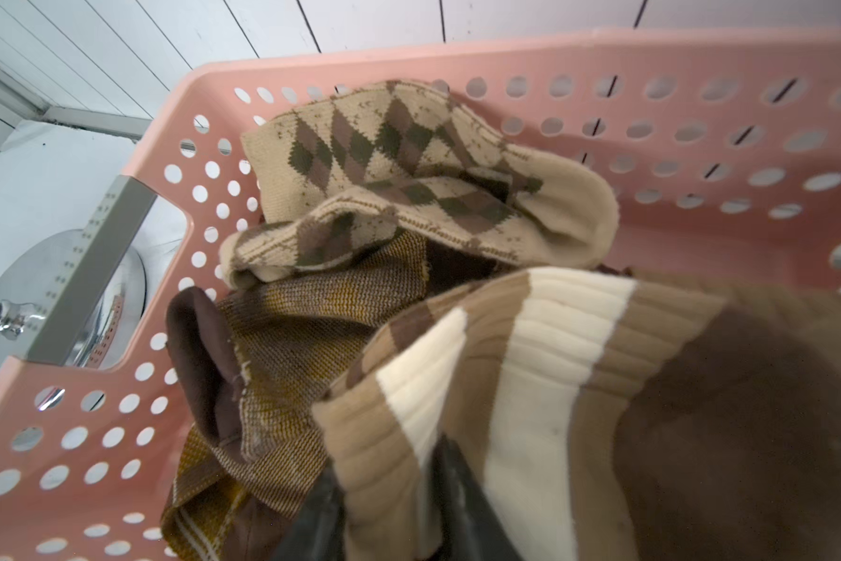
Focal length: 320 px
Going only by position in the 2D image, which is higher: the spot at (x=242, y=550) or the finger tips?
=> The finger tips are higher in the 2D image.
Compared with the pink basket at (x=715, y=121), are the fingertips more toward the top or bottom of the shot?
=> The fingertips are nearer the bottom of the shot than the pink basket at (x=715, y=121).
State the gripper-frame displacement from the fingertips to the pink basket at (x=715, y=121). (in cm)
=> It's 10 centimetres to the right, 8 centimetres up and 5 centimetres forward.
